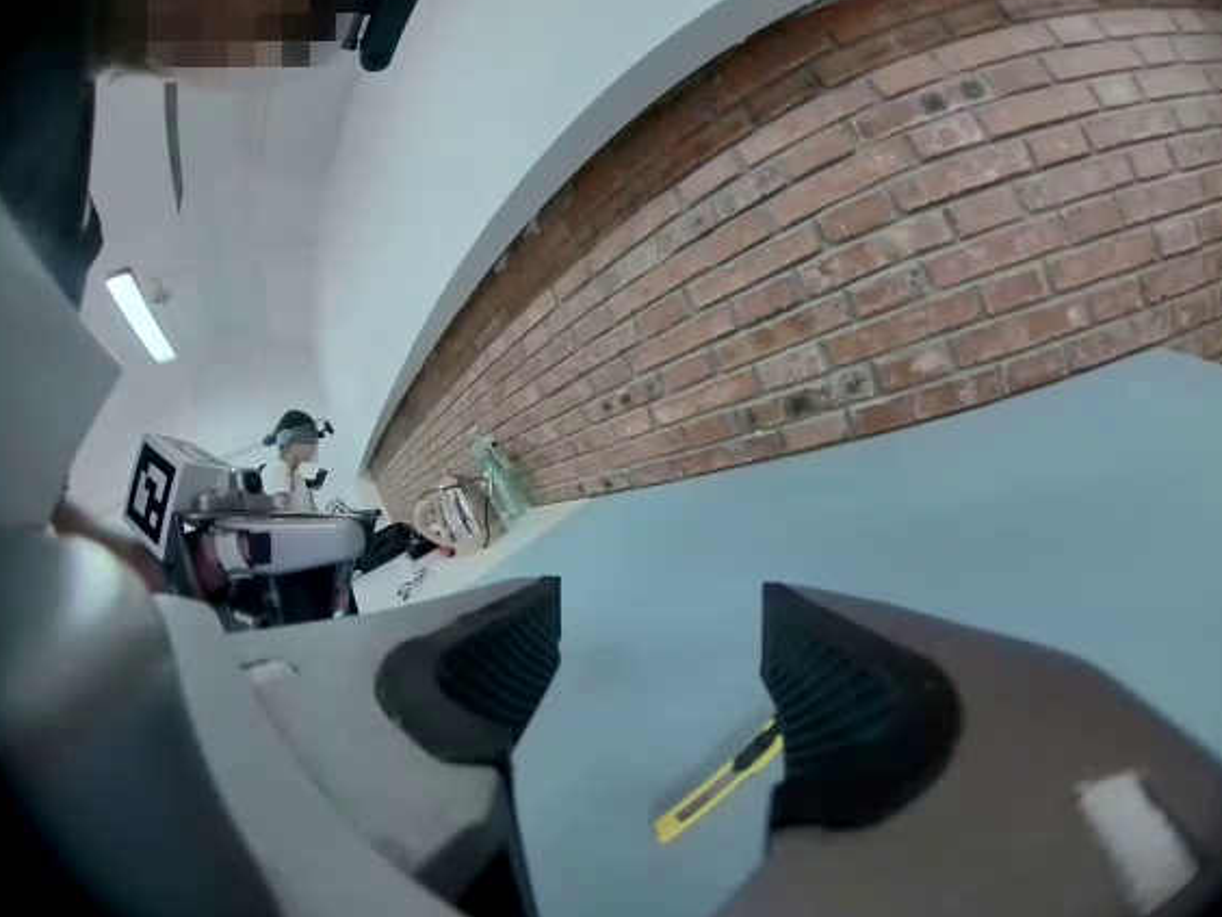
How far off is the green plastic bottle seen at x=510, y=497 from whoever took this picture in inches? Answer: about 36.5 in
